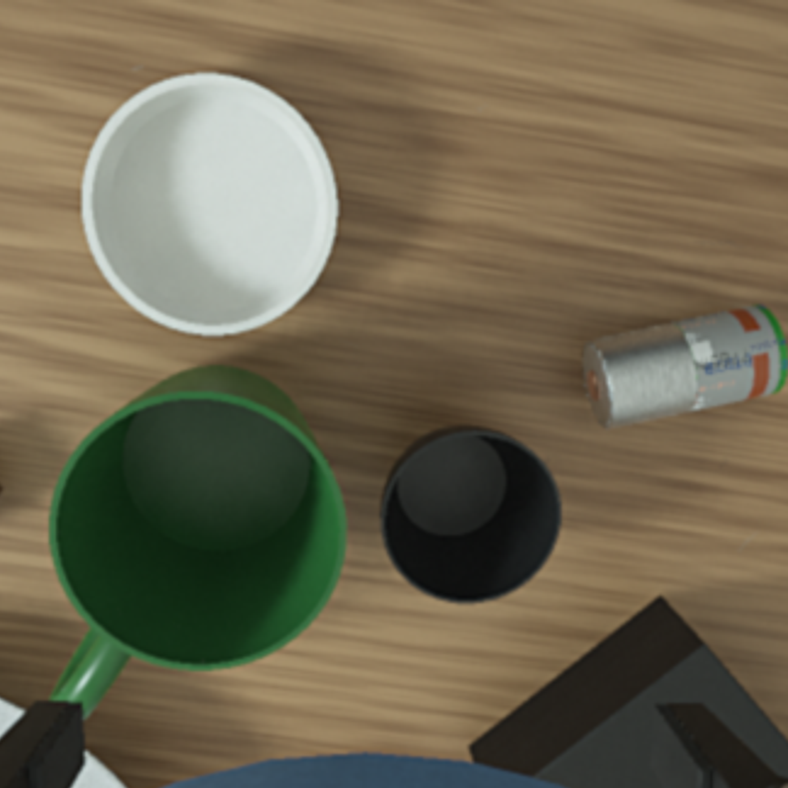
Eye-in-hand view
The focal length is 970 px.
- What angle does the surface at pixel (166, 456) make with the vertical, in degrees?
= 90
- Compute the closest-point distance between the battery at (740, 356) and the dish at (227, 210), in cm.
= 8
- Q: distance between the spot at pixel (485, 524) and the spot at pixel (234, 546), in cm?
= 8
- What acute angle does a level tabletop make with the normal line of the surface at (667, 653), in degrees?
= 0
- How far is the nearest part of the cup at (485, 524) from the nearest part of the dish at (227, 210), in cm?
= 5
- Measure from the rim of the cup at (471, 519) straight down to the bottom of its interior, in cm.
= 3
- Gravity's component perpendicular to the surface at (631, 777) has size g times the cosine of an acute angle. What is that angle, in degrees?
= 0
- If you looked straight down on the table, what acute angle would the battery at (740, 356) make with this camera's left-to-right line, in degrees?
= 11
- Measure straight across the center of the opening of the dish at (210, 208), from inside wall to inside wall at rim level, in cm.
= 6
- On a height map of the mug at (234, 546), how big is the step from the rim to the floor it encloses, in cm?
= 6
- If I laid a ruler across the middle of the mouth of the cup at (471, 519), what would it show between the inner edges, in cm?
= 5
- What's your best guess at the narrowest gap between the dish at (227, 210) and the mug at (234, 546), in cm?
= 1
